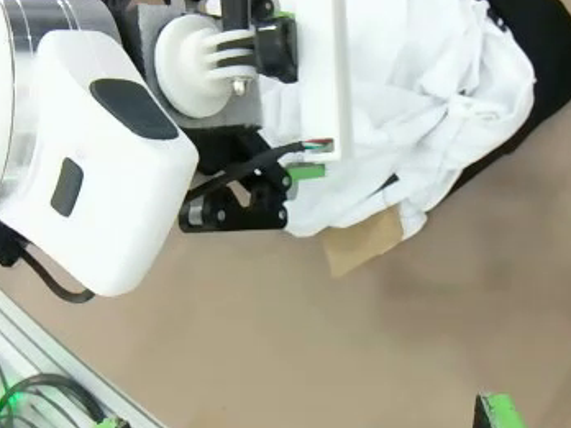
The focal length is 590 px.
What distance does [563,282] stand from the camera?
1.340 feet

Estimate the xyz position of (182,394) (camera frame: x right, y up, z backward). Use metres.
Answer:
(-0.095, -0.163, -0.526)

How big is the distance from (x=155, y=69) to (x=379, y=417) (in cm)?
34.8

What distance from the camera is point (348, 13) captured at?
0.361 meters

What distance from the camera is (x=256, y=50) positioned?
197mm

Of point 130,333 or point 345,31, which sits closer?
point 345,31

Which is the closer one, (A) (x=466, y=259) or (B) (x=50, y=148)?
(B) (x=50, y=148)

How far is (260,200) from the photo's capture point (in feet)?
1.060

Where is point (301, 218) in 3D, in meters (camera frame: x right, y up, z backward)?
(0.011, -0.003, -0.409)

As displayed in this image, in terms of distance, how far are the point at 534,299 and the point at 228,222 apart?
0.822 ft

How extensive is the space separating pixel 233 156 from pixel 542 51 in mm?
248

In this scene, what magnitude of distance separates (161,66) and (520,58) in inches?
9.63

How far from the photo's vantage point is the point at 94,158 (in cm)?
18.5

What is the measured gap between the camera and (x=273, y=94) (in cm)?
39.4

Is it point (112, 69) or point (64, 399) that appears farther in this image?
point (64, 399)

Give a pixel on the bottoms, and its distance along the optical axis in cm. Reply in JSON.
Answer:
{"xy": [548, 40], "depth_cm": 39.1}

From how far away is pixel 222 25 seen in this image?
211mm

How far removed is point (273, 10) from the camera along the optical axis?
0.673 feet
